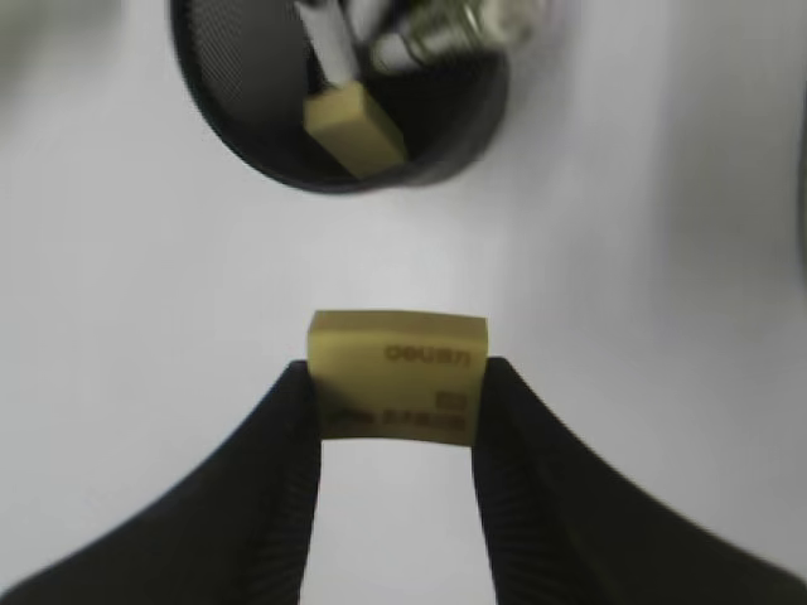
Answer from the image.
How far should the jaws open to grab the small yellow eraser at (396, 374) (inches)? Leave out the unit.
1.2
